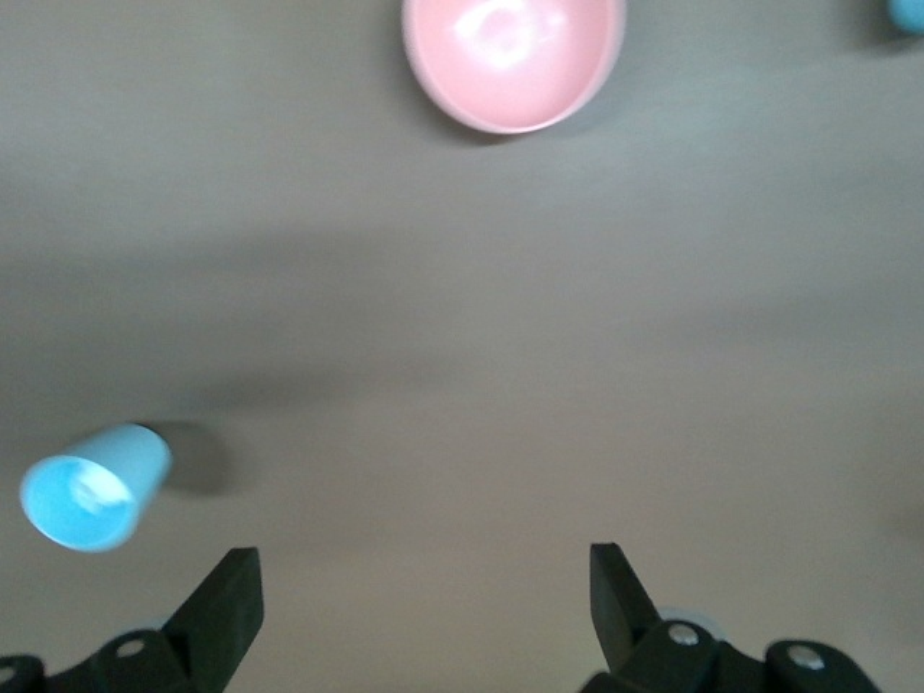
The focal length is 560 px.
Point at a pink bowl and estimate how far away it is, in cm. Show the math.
Pixel: (508, 65)
Edge pixels: (412, 67), (611, 67)
Size in pixels = 611 - 412 = 199 px
True size ~ 13.1 cm
Depth = focal length * true size / size in pixels = 560 * 13.1 / 199 = 36.9 cm
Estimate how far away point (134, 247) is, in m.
0.438
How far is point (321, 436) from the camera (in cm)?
49.0
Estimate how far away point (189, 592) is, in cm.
53.3
